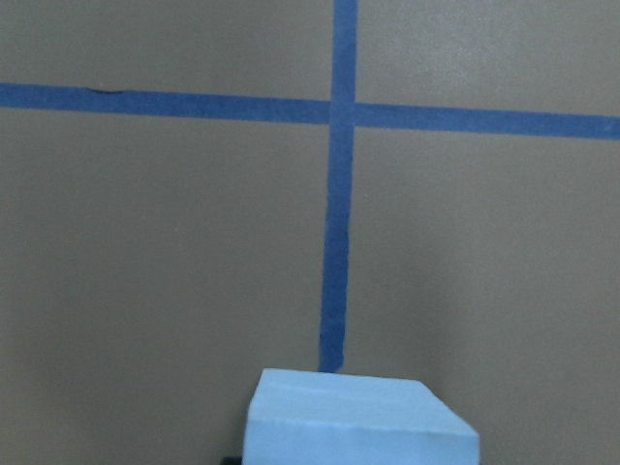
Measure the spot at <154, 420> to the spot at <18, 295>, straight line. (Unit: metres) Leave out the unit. 0.071
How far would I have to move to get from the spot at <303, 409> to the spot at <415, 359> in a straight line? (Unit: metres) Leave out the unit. 0.065
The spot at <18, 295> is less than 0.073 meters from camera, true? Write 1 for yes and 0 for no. 0
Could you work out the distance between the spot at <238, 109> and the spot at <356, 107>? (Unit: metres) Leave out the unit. 0.047
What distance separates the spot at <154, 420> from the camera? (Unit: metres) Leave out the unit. 0.168
